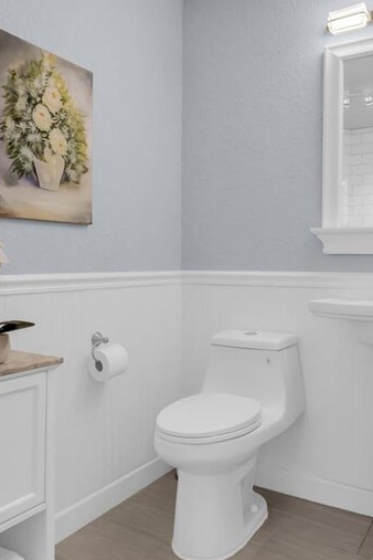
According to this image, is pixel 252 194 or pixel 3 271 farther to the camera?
pixel 252 194

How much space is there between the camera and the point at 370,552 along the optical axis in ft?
6.31

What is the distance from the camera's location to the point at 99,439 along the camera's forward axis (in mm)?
2167

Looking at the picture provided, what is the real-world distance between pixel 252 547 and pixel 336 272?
1.15 metres

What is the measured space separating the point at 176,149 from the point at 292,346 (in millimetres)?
1153

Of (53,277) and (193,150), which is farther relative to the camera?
(193,150)

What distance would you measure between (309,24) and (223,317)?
141cm

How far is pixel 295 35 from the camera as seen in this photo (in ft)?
7.55

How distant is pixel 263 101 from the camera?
2.40 meters

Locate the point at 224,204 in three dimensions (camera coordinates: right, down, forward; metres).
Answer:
(0.19, -0.38, 2.54)

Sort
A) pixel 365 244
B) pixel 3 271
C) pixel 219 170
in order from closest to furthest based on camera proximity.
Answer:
pixel 3 271 → pixel 365 244 → pixel 219 170

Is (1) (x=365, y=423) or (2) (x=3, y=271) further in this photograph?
(1) (x=365, y=423)

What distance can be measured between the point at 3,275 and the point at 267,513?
1.47 metres

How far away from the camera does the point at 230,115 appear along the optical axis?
250 centimetres

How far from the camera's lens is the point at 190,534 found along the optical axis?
73.1 inches

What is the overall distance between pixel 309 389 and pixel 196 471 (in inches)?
30.6

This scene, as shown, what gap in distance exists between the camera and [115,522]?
2.12 metres

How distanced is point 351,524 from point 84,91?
81.3 inches

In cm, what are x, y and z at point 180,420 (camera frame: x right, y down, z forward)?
(-2, 49, 183)

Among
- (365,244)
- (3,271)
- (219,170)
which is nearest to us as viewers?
(3,271)

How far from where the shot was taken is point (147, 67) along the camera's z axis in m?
2.39

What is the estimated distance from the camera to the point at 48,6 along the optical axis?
6.08 feet

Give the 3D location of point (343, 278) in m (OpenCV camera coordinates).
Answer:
(0.68, -0.01, 2.20)
